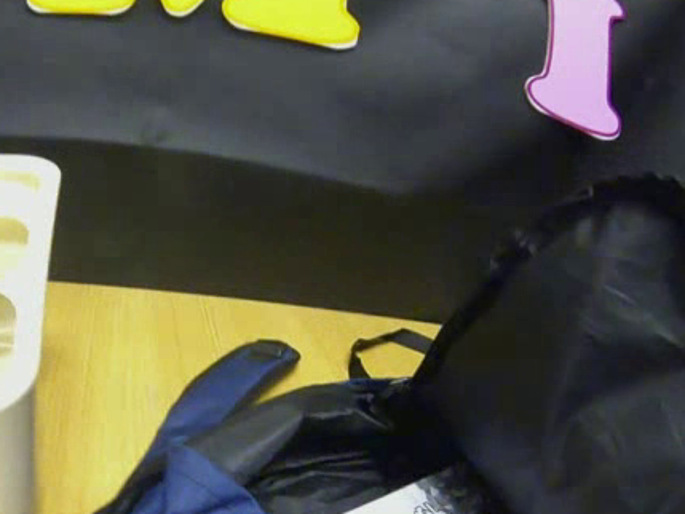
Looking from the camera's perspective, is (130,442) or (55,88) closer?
(130,442)

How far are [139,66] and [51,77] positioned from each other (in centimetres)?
8.9

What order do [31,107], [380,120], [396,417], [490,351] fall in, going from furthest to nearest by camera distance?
[380,120] → [31,107] → [396,417] → [490,351]

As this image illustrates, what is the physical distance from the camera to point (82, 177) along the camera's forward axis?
459 mm

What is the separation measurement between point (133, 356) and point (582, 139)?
60.6 cm

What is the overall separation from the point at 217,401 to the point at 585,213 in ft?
0.929

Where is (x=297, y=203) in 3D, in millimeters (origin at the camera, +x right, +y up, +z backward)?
(-46, 66, -548)

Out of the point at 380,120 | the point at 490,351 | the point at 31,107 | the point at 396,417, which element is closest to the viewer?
the point at 490,351

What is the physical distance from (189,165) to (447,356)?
34.2 centimetres

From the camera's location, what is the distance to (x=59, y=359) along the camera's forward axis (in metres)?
0.345

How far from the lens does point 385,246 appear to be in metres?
0.607

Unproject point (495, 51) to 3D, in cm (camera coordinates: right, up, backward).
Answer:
(19.3, 28.0, -53.1)

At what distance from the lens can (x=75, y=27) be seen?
421 mm

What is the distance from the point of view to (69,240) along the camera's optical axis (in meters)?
0.475

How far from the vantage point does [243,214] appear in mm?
534

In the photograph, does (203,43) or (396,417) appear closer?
(396,417)

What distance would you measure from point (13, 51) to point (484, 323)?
0.505 m

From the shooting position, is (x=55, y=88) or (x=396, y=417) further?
(x=55, y=88)

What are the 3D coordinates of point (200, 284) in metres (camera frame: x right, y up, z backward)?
(-0.159, -0.034, -0.553)

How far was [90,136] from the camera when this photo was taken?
453 millimetres

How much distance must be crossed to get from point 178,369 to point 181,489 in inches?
7.15

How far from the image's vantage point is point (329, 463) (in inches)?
12.13

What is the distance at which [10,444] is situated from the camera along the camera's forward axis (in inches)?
5.31
